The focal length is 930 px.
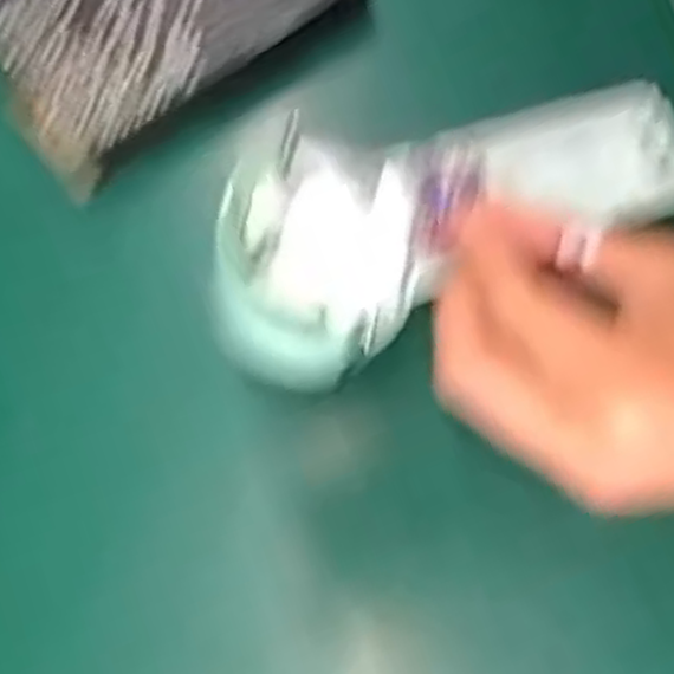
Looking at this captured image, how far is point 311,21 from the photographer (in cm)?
35.4

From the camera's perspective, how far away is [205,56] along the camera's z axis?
1.164 feet

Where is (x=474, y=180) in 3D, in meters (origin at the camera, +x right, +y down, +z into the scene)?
(0.046, -0.052, 0.305)

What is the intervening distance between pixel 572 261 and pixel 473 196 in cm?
4.5

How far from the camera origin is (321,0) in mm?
356

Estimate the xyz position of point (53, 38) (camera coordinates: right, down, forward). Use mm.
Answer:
(-111, -117, 363)

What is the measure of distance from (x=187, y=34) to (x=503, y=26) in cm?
19.0

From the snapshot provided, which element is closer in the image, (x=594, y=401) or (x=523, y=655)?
(x=594, y=401)

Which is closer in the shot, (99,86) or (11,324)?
(99,86)

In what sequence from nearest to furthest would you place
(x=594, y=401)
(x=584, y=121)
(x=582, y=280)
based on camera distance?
1. (x=594, y=401)
2. (x=582, y=280)
3. (x=584, y=121)

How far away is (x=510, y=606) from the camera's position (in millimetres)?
677

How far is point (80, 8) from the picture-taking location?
1.204 feet

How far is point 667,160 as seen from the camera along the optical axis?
1.070 feet

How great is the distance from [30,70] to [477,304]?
0.206 metres

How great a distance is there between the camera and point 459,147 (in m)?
0.307

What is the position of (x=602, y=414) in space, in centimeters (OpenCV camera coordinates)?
(7.0, 2.0, 24.2)

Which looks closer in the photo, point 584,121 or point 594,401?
point 594,401

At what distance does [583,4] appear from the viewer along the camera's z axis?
0.470 meters

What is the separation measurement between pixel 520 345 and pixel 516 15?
0.896ft

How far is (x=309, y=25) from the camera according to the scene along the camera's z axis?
354 mm

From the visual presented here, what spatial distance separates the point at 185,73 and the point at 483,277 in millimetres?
153

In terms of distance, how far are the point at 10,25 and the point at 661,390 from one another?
28.3cm

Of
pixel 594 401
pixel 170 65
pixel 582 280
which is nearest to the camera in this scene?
pixel 594 401
